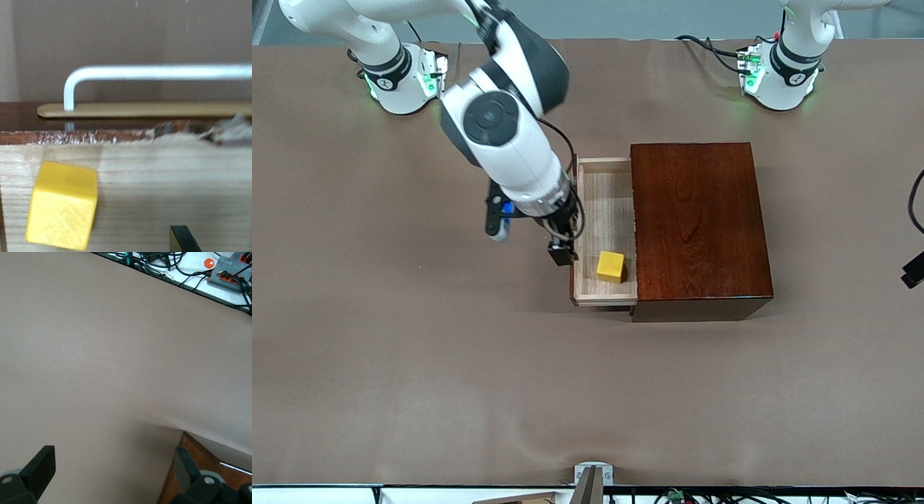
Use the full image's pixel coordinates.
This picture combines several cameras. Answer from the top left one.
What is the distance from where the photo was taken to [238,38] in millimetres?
388

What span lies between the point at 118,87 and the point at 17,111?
0.158 meters

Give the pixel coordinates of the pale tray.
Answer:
(205, 186)

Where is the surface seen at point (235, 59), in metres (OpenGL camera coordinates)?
(0.121, 0.074, -0.396)

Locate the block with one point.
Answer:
(62,206)

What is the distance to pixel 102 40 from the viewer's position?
376 mm

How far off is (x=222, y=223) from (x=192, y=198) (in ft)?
0.129

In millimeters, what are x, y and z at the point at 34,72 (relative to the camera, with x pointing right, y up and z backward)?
(-103, 61, -381)

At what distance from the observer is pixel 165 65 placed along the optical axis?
15.41 inches

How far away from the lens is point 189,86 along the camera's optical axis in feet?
1.325

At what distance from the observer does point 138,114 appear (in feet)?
0.812

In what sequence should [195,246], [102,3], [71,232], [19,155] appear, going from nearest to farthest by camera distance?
1. [195,246]
2. [71,232]
3. [19,155]
4. [102,3]

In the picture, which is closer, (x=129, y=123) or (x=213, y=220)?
(x=129, y=123)

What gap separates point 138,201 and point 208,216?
6.6cm

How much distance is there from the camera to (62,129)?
0.729ft

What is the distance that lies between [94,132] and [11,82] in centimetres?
20.4

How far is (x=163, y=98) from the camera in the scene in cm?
40.7

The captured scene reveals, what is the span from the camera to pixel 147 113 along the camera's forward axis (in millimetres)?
248

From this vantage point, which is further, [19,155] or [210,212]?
[210,212]
